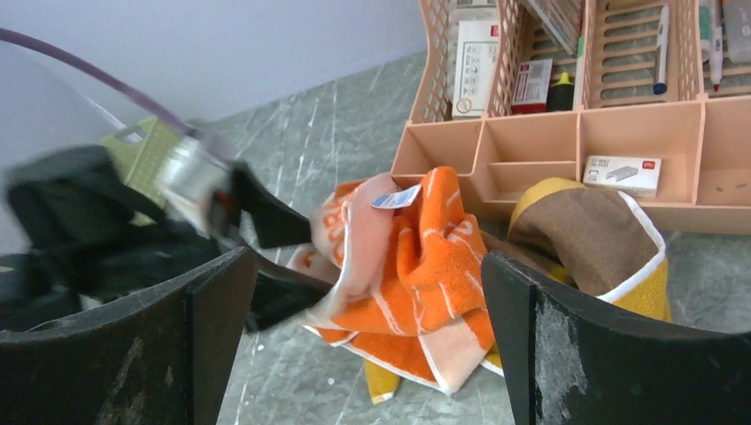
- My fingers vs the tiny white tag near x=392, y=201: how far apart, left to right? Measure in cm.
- right 1.4 cm
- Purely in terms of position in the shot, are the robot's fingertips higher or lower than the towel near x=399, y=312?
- higher
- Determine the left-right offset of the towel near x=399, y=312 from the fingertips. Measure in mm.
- right 20 mm
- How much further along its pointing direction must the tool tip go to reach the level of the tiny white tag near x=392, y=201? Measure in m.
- about 0.127 m
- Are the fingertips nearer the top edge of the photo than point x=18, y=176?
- no
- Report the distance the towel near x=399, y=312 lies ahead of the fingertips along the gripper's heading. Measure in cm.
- about 5.7 cm
